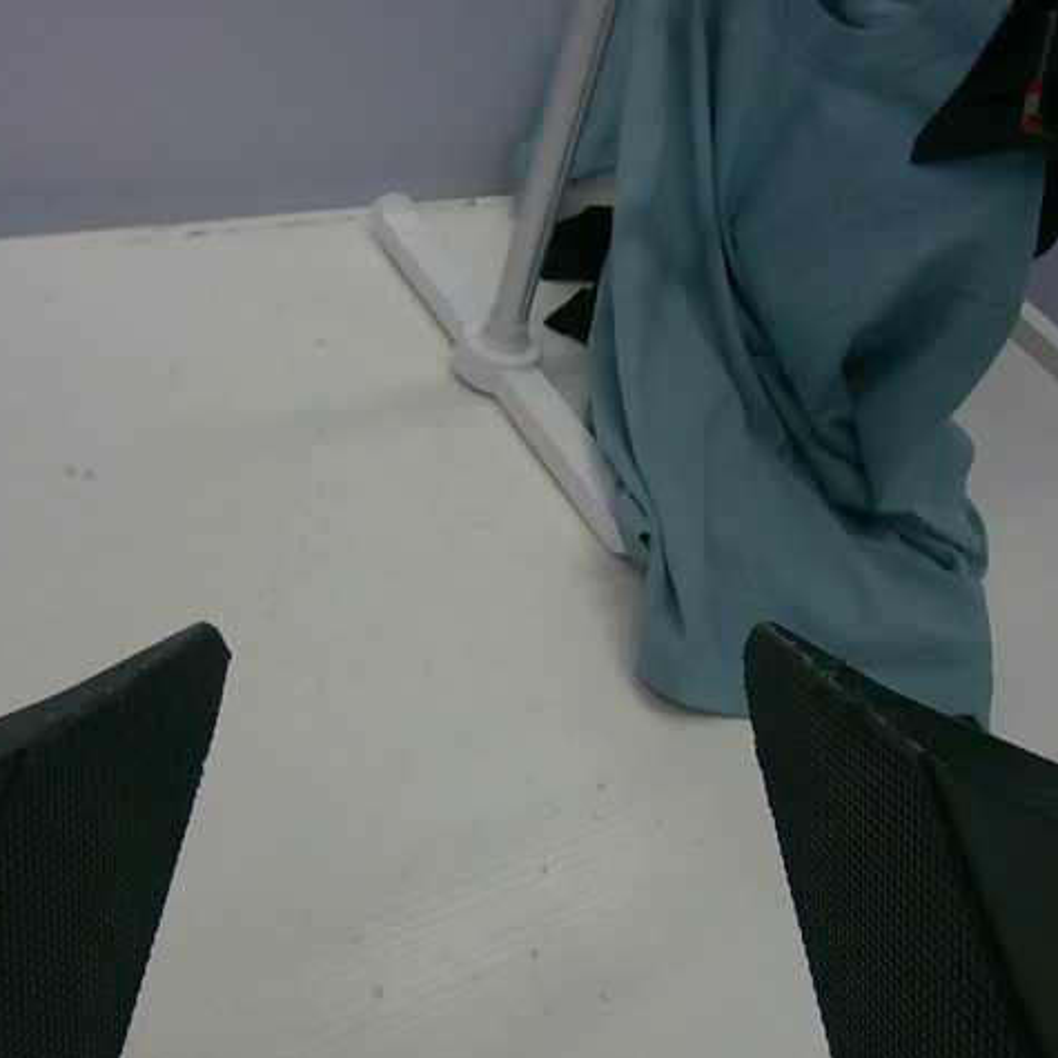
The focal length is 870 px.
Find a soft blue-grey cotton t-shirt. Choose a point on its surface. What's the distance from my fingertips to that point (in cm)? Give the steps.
Where the fingertips would meet: at (473, 685), depth ≈ 14.8 cm
Soft blue-grey cotton t-shirt: at (811, 295), depth ≈ 52.7 cm
Ahead = object depth - fingertip depth = 52.7 - 14.8 = 37.9 cm
Right of the fingertips ≈ 18.5 cm
Down from the fingertips ≈ -17.4 cm
Straight-line distance = √(ahead² + right² + down²) = √(37.9² + 18.5² + (-17.4)²) = 45.6 cm
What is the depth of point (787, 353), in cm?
54.2
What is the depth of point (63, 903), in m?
0.102
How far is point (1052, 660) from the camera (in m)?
0.526
